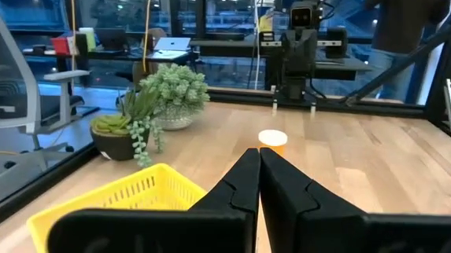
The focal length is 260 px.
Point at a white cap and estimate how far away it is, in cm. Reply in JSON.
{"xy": [272, 137], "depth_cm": 40.5}
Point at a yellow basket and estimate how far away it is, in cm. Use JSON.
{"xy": [153, 189], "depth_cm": 33.3}
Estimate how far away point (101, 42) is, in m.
2.29
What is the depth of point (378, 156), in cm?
48.7
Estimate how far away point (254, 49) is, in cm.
109.0
